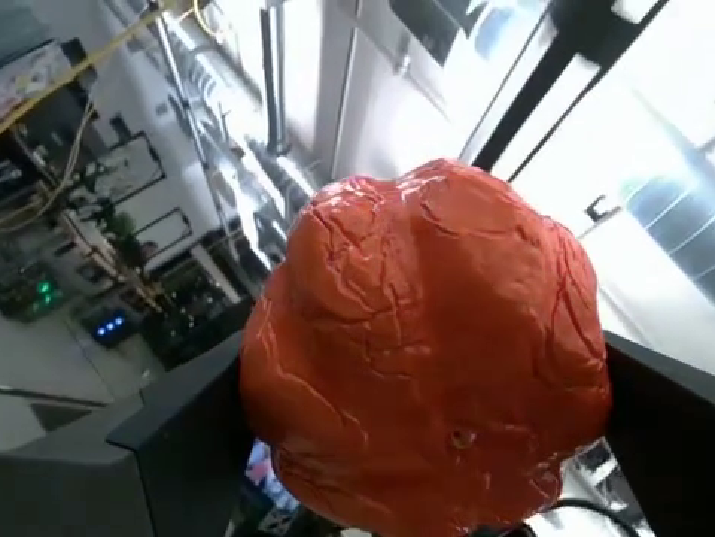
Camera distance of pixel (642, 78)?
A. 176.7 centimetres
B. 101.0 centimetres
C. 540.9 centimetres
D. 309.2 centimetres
A
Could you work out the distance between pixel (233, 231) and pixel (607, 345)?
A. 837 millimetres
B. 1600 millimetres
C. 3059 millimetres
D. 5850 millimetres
D
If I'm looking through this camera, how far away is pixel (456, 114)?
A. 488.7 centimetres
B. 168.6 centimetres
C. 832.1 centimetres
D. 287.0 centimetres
D
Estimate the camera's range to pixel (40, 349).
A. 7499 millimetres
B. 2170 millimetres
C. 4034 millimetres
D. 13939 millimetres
C
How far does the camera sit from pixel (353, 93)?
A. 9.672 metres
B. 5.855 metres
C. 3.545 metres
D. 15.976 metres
C
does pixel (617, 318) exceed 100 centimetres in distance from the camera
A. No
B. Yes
B
